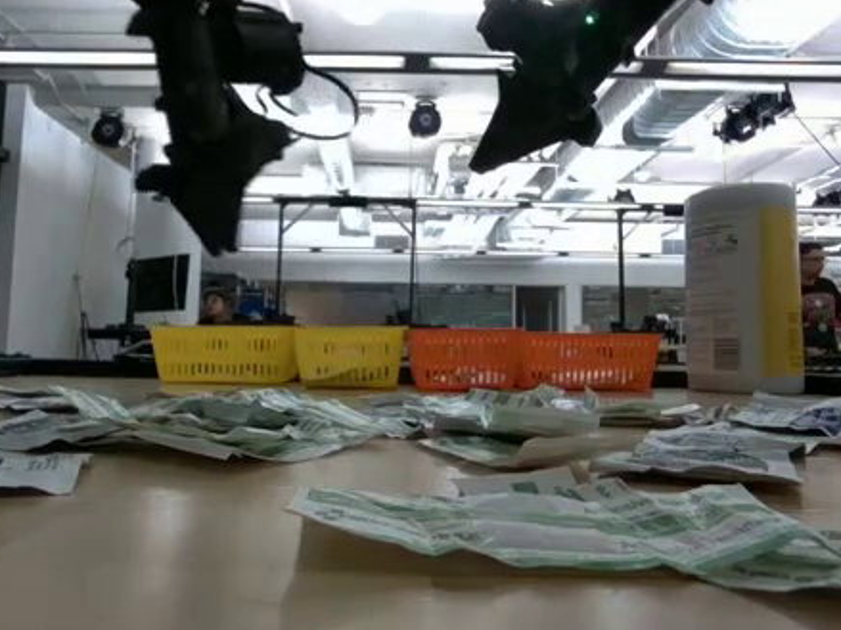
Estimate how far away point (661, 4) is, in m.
0.448
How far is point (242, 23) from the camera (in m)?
0.568
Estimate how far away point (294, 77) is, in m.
0.605
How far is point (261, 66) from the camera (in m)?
0.578
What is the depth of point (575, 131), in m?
0.564
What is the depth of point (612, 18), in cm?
44.6
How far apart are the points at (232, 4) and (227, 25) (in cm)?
2.0
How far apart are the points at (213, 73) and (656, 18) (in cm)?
35.9
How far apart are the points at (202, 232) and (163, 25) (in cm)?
17.8
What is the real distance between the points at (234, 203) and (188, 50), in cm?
13.5
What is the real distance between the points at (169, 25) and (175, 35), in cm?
1.0
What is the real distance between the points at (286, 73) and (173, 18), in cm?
11.0
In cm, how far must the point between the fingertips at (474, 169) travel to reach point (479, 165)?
0.9
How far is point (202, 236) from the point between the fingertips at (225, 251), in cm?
2.5
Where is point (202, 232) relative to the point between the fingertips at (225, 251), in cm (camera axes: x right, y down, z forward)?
-2.1, -1.7, -0.1
